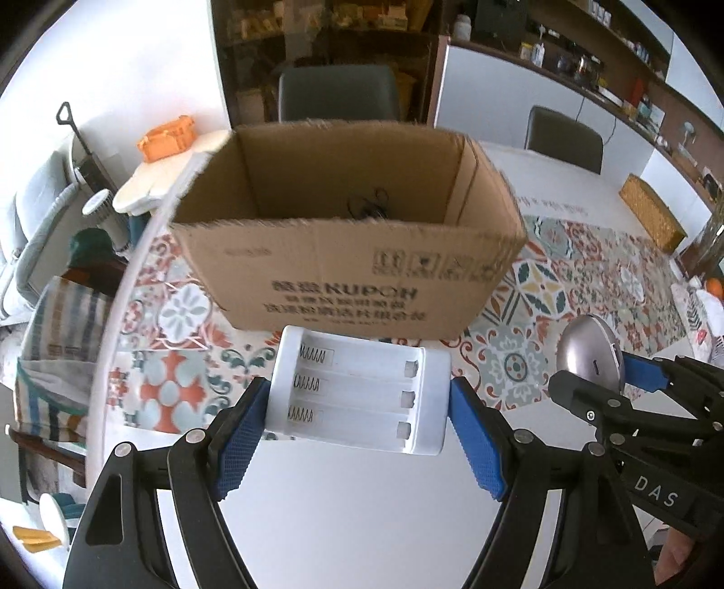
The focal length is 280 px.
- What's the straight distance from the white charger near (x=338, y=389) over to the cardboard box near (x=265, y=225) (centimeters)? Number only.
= 9.5
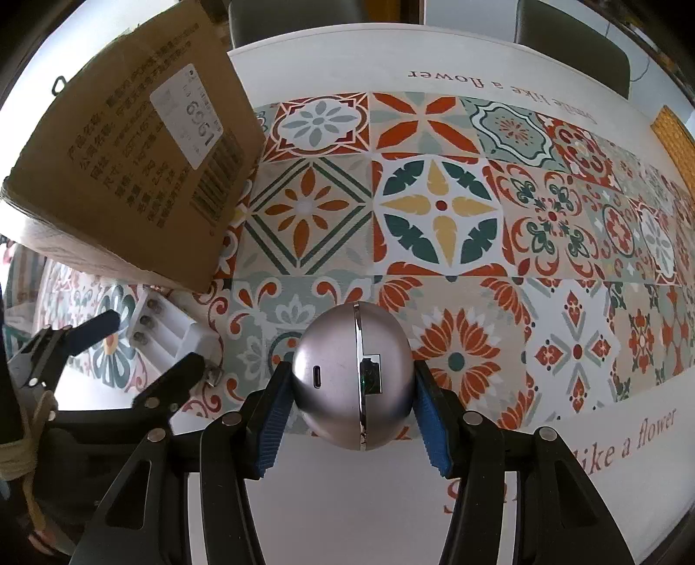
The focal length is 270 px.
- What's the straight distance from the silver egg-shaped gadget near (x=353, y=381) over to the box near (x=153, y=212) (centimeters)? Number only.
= 12.1
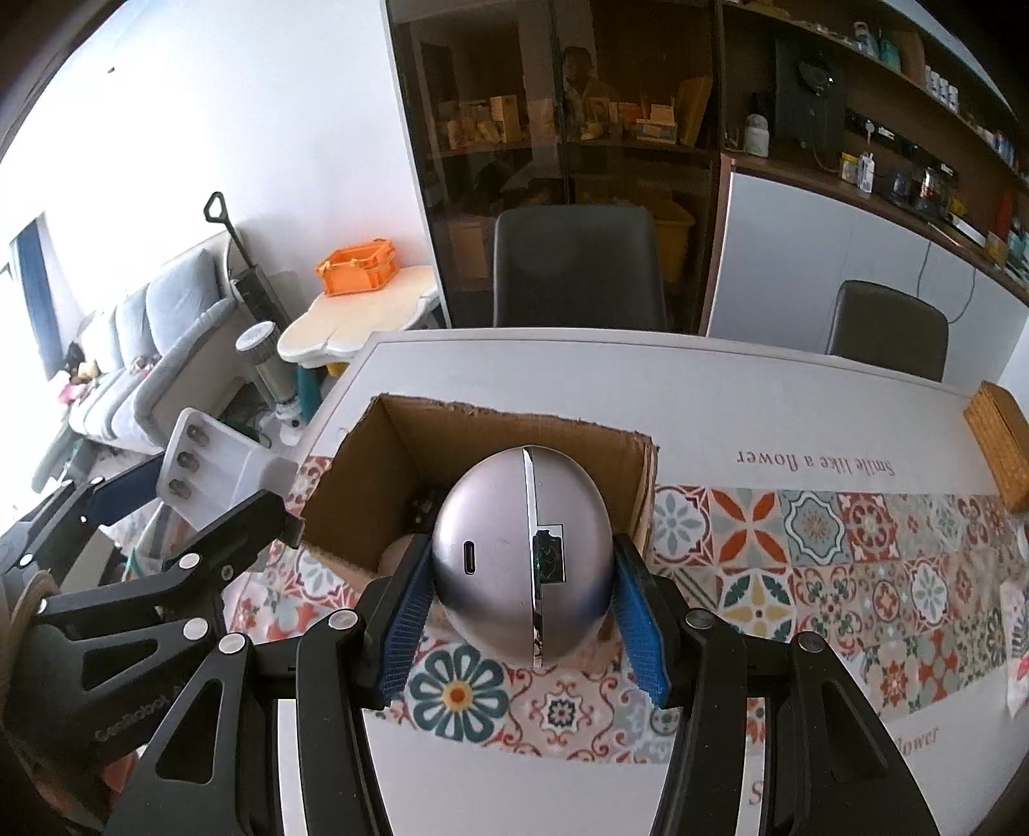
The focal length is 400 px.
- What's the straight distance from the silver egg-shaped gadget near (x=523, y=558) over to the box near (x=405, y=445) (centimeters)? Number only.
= 29.5
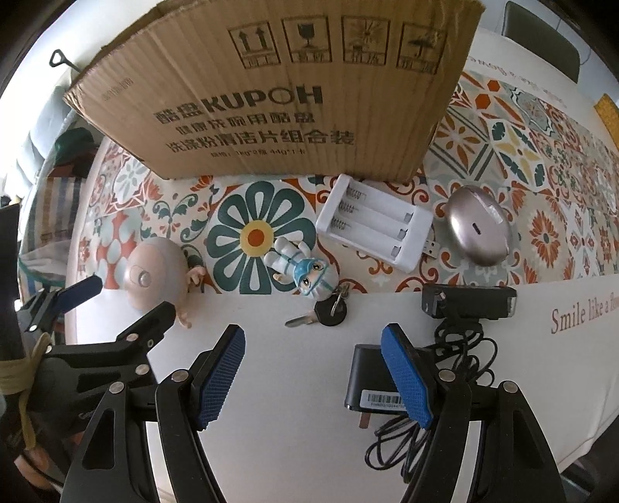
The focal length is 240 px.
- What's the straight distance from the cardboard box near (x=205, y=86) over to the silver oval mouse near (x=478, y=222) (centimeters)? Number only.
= 18.2
